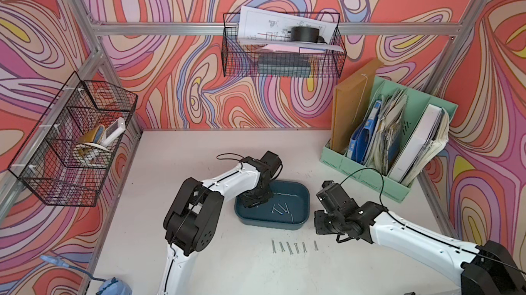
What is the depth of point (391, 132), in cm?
91.3
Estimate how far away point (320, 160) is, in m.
1.109
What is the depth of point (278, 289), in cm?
82.7
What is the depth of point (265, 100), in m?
1.162
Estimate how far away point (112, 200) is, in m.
1.061
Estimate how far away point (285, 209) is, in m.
0.980
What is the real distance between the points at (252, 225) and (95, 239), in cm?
54.0
